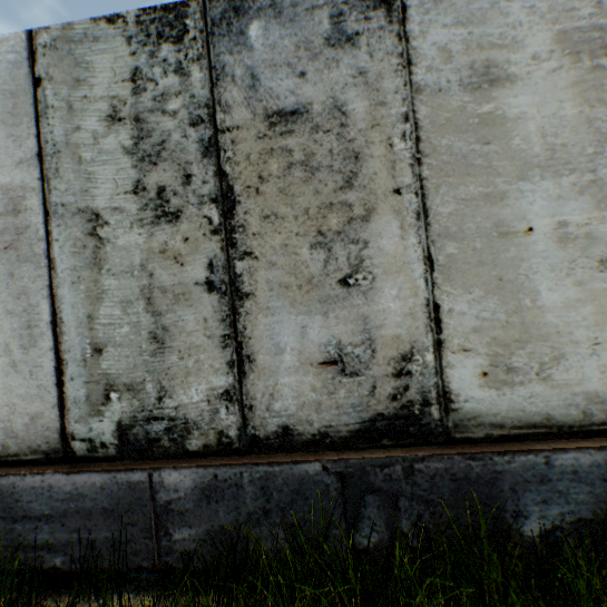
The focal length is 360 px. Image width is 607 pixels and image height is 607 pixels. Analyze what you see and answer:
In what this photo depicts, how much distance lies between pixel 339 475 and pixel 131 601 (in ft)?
5.06

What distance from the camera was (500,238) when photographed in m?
2.14

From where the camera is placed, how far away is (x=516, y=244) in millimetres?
2141

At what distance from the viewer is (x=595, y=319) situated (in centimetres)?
214

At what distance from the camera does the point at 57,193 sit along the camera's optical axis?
2.30m

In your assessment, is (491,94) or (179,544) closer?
(491,94)

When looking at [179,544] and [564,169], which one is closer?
[564,169]

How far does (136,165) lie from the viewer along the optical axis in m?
2.26

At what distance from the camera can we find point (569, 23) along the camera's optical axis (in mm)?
2061

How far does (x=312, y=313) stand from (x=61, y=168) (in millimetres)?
1950

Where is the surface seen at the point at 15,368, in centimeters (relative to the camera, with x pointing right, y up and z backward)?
(-197, -44, -237)

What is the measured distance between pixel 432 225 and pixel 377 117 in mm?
748

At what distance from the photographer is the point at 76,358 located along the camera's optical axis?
7.69 ft

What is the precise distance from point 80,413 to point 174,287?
106 centimetres

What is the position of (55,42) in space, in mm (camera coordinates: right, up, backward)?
(-1694, 1779, -2252)

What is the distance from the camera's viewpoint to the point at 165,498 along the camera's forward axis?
7.57 ft

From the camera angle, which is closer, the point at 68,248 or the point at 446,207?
the point at 446,207

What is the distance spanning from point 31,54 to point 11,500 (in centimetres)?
303

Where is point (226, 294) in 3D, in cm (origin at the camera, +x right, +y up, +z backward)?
(-49, 6, -226)

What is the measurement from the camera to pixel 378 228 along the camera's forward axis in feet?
7.17

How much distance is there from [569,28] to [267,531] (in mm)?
3502
